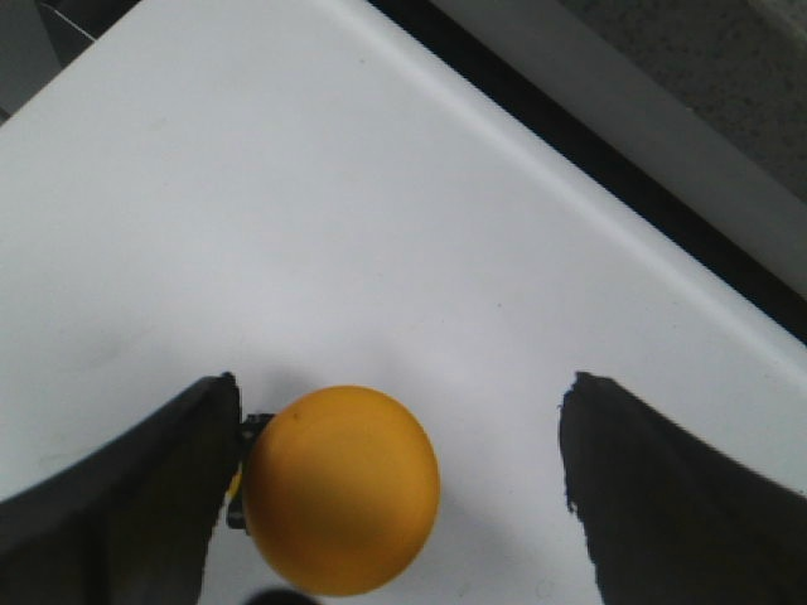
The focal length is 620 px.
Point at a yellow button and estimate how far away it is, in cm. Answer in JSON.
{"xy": [341, 492], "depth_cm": 12.2}
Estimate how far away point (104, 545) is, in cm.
7.0
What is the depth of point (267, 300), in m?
0.202
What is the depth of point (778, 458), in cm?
24.3
